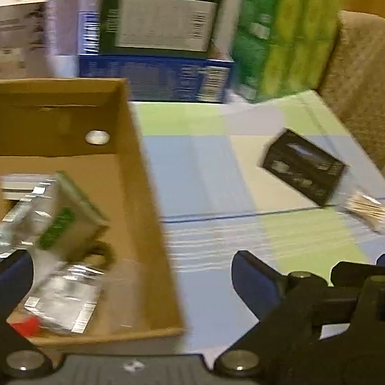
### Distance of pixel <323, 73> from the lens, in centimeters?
87.2

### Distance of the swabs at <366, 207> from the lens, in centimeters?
54.3

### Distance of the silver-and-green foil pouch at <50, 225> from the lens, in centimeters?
36.1

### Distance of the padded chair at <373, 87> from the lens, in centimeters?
94.7

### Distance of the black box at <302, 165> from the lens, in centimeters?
54.1

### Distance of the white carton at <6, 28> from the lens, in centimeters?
47.7

